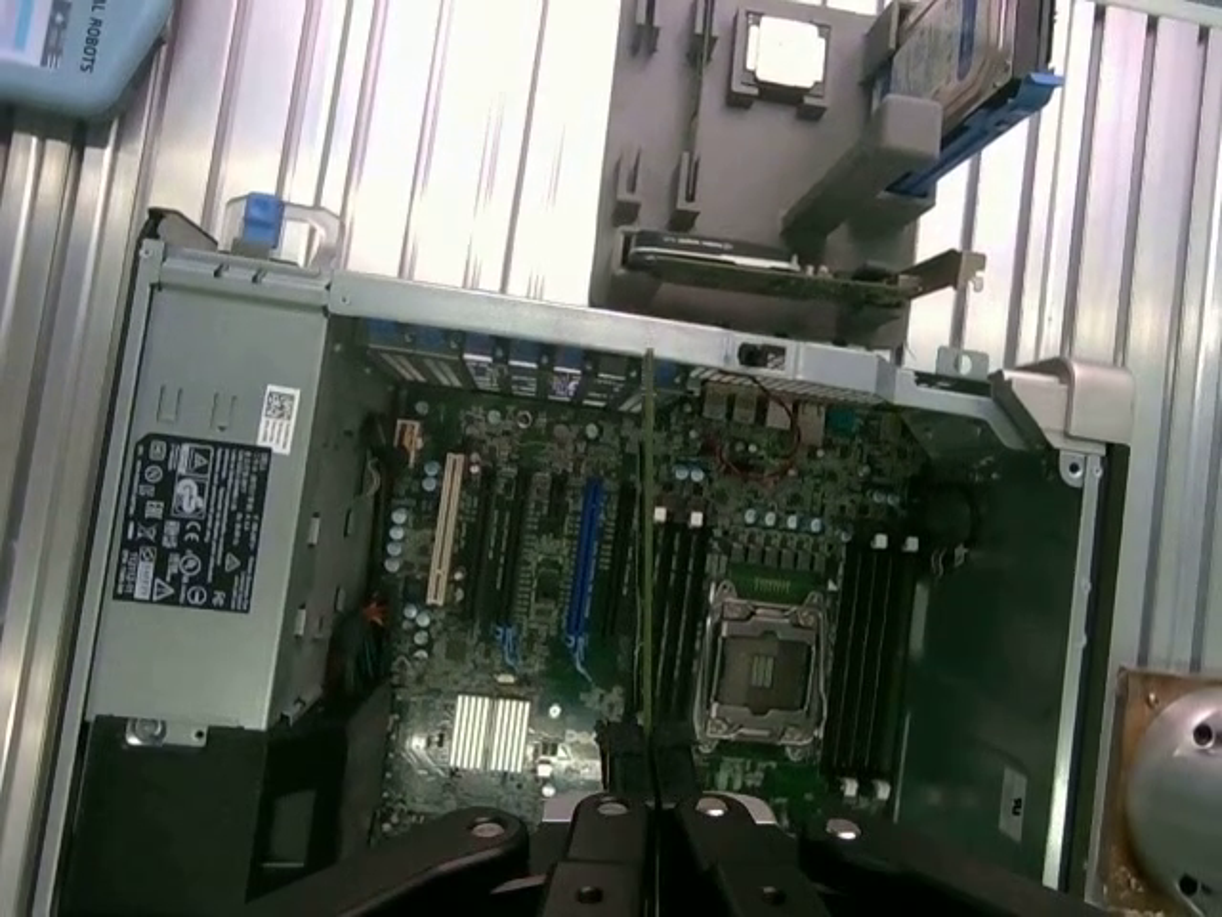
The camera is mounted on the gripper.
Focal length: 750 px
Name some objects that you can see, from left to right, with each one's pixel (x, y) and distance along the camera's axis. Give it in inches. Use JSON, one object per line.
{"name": "round metal part", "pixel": [140, 732], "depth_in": 11.0}
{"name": "green motherboard", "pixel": [531, 589], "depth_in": 17.4}
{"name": "round metal part", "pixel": [711, 807], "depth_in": 4.3}
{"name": "round metal part", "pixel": [844, 830], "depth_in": 3.9}
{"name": "hard drive", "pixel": [957, 54], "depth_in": 15.0}
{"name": "round metal part", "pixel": [1173, 801], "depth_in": 18.4}

